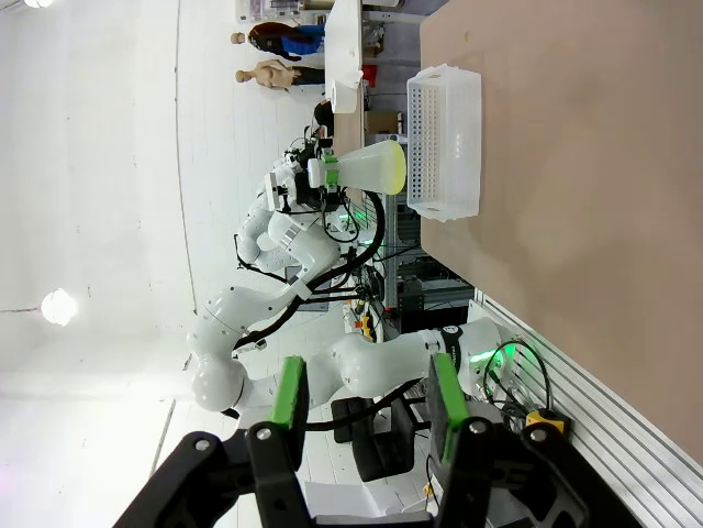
The distance from the camera to the flask near (368, 169) is 0.71 m.
Of the spot at pixel (414, 30) and the spot at pixel (409, 151), the camera is farther from the spot at pixel (414, 30).
Comparing how far the spot at pixel (690, 310) and the spot at pixel (32, 279) are from the camera, the nearer is the spot at pixel (690, 310).
